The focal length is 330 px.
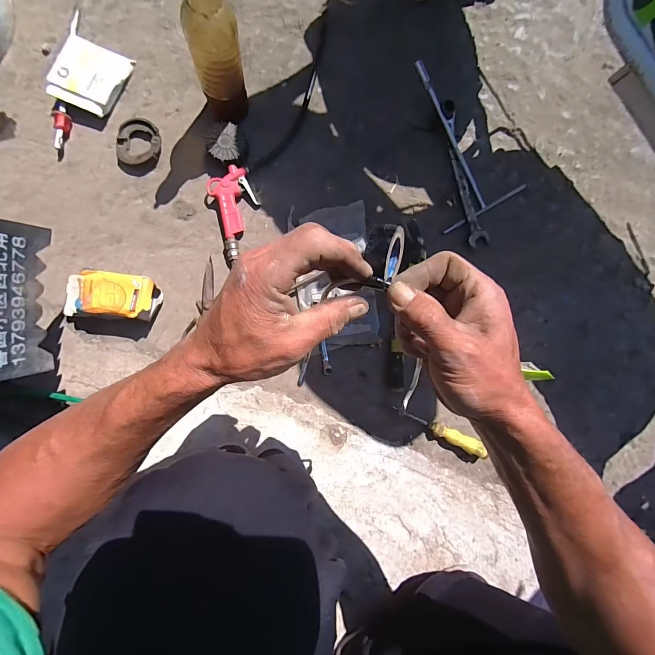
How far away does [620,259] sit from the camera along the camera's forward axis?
666 millimetres

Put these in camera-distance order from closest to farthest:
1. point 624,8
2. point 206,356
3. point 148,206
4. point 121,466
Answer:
point 206,356 → point 121,466 → point 624,8 → point 148,206

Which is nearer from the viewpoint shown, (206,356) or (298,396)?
(206,356)

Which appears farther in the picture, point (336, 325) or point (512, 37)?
point (512, 37)

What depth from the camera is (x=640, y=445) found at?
65.6cm

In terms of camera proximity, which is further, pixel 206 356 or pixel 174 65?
pixel 174 65

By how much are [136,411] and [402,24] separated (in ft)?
2.670

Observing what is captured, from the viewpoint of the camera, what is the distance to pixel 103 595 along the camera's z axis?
0.161 m

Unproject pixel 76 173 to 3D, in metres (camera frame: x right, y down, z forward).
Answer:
(-0.469, -0.287, 0.625)

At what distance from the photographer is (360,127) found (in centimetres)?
64.7

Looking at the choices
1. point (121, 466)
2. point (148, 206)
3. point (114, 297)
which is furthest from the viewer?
point (148, 206)

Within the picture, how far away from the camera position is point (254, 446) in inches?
22.20

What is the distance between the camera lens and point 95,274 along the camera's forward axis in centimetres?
56.0

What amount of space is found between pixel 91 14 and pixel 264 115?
0.390 m

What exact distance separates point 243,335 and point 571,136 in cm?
80.8

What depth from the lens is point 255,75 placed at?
64.9 centimetres

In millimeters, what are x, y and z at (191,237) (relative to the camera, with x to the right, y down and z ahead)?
(-255, -168, 629)

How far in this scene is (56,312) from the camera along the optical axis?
614 millimetres

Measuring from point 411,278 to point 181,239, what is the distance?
1.741ft

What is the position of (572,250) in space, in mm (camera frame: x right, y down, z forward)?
(479, -150, 653)

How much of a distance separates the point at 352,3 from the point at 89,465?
0.868 metres

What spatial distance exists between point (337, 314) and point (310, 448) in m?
0.419

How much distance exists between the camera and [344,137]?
647mm
